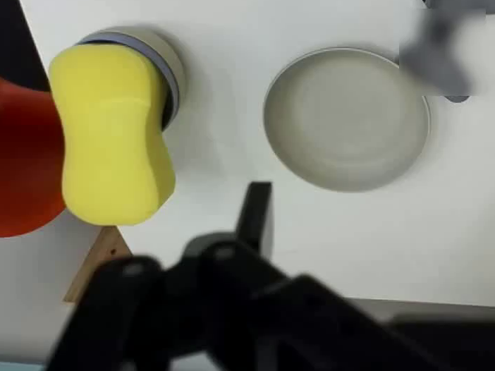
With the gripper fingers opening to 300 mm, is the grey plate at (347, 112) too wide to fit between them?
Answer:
No
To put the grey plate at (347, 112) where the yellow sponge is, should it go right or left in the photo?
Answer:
Left
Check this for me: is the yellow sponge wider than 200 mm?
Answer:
No
